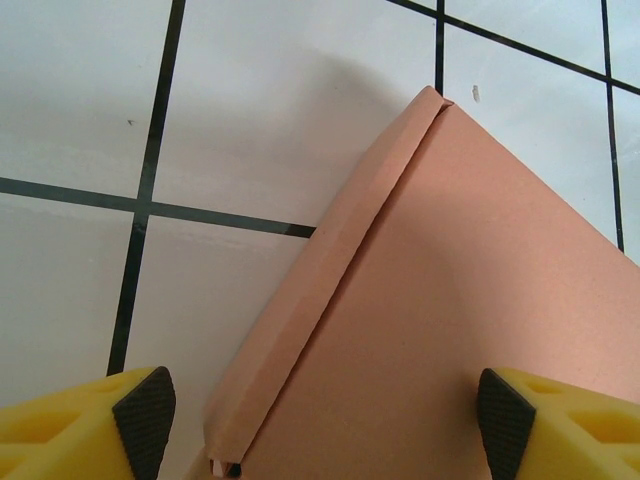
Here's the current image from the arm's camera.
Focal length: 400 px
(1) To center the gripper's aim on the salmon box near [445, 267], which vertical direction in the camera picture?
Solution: up
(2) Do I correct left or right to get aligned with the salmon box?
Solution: right
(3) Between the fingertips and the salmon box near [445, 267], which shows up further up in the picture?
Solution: the salmon box near [445, 267]
